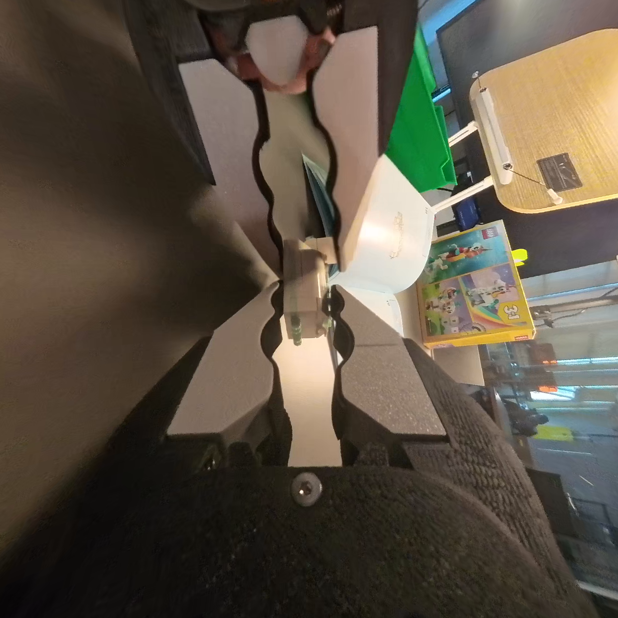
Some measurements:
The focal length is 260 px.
What's the depth to the white tray at column 384, row 240? Answer in a sentence.
=> It's about 236 millimeters away.
Estimate the distance from the camera to the point at column 42, row 414. Answer in a sentence.
=> I'd say 80 millimeters.
Is the teal instruction booklet at column 319, row 200 at less than 300 millimeters from the camera?
=> yes
Tell me how far into the scene the green bin at column 421, row 140 sits, measured from the camera. Tell me briefly.
=> Estimated at 271 millimeters.
Seen from the camera, which is farther off, the point at column 465, row 414 or the point at column 350, row 168? Answer in a sentence.
=> That's the point at column 350, row 168.
So how much further back is the point at column 540, row 254 than the point at column 27, row 7, then? Tell me briefly.
=> Something like 1646 millimeters.
Tell me the distance between the point at column 609, row 99 and the white tray at column 384, row 240. Tell me briefly.
=> Estimated: 522 millimeters.
